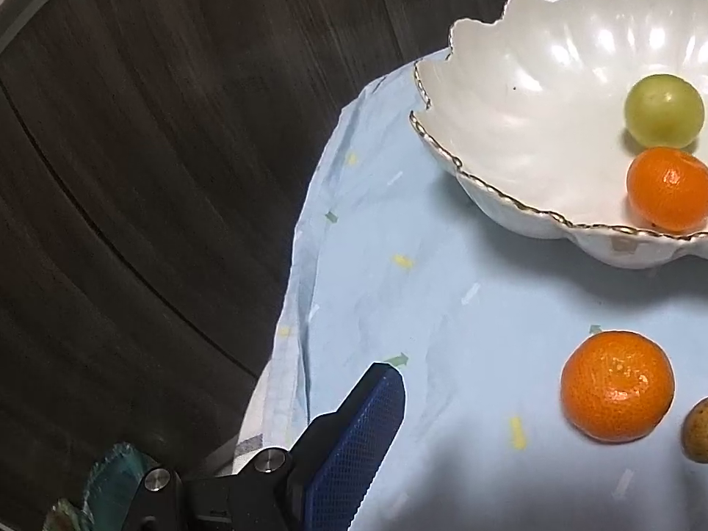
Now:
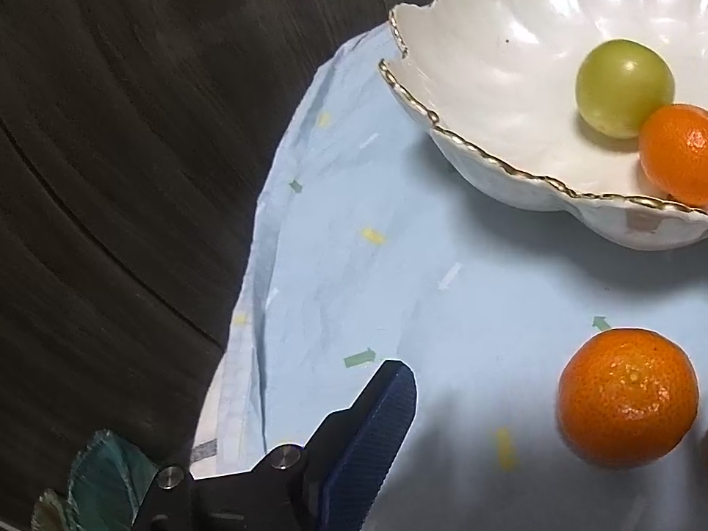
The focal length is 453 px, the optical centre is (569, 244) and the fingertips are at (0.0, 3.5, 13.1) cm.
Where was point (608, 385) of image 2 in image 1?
[598, 373]
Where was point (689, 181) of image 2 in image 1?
[665, 211]
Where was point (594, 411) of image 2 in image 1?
[588, 394]
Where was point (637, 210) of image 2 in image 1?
[618, 236]
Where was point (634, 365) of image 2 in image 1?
[619, 358]
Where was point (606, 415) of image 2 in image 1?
[597, 396]
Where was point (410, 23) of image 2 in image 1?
[432, 77]
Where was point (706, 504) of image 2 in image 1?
[684, 476]
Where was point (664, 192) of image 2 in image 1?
[646, 221]
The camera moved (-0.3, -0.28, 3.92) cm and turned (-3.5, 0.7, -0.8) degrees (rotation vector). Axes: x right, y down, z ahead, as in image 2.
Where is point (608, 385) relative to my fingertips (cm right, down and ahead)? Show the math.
Same point in image 1: (598, 373)
Lens distortion: small
With the camera's turn undone = (598, 373) rotated by (3.5, -0.7, 0.8) degrees = (590, 344)
Parallax in y = 344 − 385 = -41 px
Pixels from centre = 344 − 244 = 100 px
Depth = (focal length × move down − pixels from centre × move ahead) / parallax = (453 × (-0.28) − 100 × 3.92) / (-41) = (-126.84 − 392) / (-41) = -518.84 / (-41) = 12.7 cm
Right of the camera = (x − centre x) × depth / focal length = (608 − 569) × 12.7 / 453 = 1.1 cm
Down from the camera = (y − centre y) × depth / focal length = (385 − 244) × 12.7 / 453 = 4.0 cm
From the fingertips = (right, down, depth) − fingertips = (1.1, 4.0, 12.7) − (0.0, 3.5, 13.1) = (1.1, 0.5, -0.4) cm
Is that point where the fingertips would close? yes
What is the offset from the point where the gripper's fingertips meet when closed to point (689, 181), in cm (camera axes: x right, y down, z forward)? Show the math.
Same point in image 1: (665, 211)
Lens distortion: small
With the camera's turn undone = (665, 211) rotated by (3.5, -0.7, 0.8) degrees = (660, 184)
Parallax in x = 660 − 689 = -29 px
Pixels from centre = 660 − 569 = 91 px
Depth = (focal length × move right − pixels from centre × move ahead) / parallax = (453 × (-0.3) − 91 × 3.92) / (-29) = (-135.9 − 356.72) / (-29) = -492.62 / (-29) = 17.0 cm
Right of the camera = (x − centre x) × depth / focal length = (689 − 569) × 17.0 / 453 = 4.5 cm
Down from the camera = (y − centre y) × depth / focal length = (181 − 244) × 17.0 / 453 = -2.4 cm
From the fingertips = (right, down, depth) − fingertips = (4.5, -2.4, 17.0) − (0.0, 3.5, 13.1) = (4.5, -5.9, 3.9) cm
Is that point where the fingertips would close? no
